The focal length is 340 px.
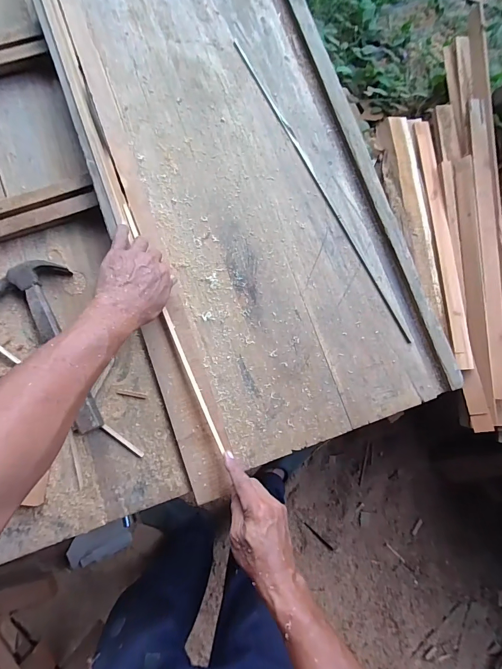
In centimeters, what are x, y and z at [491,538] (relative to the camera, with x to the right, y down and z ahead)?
(82.7, 70.1, 118.8)

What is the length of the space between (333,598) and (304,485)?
39.7 cm

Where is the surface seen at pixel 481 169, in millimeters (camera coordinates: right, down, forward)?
(556, -400, 834)

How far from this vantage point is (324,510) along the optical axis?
1189 millimetres

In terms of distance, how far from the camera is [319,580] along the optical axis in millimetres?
1181

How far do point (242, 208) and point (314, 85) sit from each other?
0.284 m

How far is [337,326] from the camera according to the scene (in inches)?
21.51

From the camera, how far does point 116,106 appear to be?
575 mm

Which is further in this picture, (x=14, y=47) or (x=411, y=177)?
(x=411, y=177)

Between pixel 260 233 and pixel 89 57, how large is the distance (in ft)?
1.365

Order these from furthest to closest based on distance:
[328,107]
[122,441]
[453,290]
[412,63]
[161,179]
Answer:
1. [412,63]
2. [453,290]
3. [328,107]
4. [161,179]
5. [122,441]

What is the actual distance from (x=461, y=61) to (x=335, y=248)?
82.4 cm

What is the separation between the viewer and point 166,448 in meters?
0.506

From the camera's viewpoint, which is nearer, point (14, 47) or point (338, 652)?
point (338, 652)

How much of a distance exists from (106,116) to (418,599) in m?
1.691

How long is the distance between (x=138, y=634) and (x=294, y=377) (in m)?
0.520

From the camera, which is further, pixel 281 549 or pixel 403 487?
pixel 403 487

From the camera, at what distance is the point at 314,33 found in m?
0.632

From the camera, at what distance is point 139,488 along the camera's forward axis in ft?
1.632

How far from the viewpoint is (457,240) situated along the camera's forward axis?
2.655ft

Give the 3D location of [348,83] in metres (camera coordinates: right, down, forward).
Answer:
(0.301, -0.774, 1.062)

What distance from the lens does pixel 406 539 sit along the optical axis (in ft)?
3.920

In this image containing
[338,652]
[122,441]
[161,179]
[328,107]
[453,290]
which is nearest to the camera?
[338,652]
